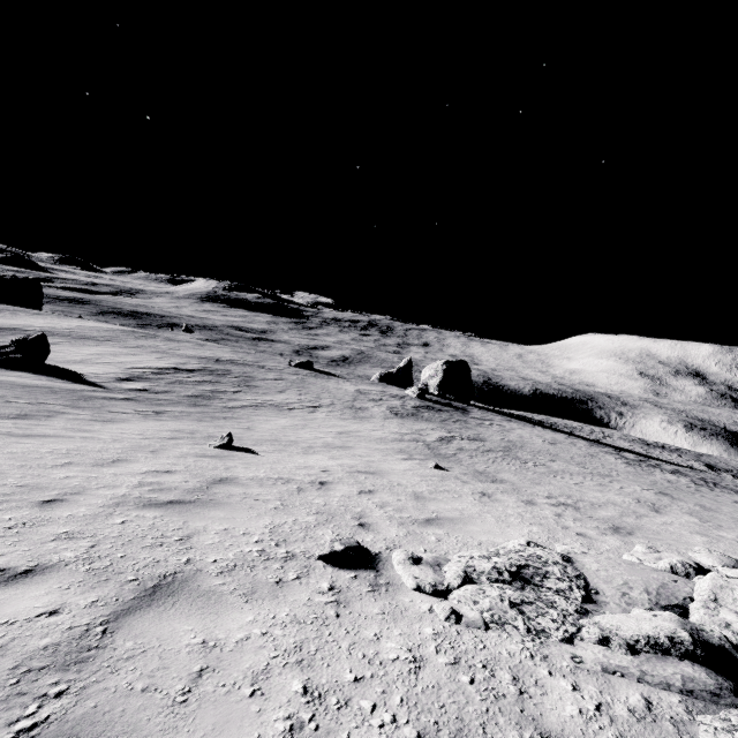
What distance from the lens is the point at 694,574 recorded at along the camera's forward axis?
4793 millimetres

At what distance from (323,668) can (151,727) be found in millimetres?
999

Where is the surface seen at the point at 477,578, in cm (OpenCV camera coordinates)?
(115, 221, 389)

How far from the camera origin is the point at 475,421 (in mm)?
31734

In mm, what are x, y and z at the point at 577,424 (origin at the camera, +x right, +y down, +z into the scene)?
(34619, 9302, 61375)

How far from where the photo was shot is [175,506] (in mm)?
5254

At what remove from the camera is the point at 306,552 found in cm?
432

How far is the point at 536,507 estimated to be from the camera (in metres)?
8.59

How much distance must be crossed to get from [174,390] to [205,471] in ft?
56.9

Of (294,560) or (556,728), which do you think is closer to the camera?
(556,728)

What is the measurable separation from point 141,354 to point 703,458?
74386mm

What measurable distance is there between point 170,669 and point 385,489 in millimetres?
6588

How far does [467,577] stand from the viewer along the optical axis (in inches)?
153

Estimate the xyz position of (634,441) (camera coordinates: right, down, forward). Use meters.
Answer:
(39.91, 10.82, 55.41)

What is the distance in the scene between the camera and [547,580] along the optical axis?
12.8 ft

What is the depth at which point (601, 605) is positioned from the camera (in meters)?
3.60

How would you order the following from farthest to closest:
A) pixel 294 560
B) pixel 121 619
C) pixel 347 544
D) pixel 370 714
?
1. pixel 347 544
2. pixel 294 560
3. pixel 121 619
4. pixel 370 714

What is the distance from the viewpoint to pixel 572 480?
46.0 ft

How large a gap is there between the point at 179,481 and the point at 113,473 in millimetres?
1077

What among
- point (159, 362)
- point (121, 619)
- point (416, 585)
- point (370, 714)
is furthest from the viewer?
point (159, 362)

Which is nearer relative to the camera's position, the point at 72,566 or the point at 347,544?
the point at 72,566

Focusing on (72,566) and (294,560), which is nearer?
(72,566)

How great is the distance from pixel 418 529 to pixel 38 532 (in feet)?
15.4
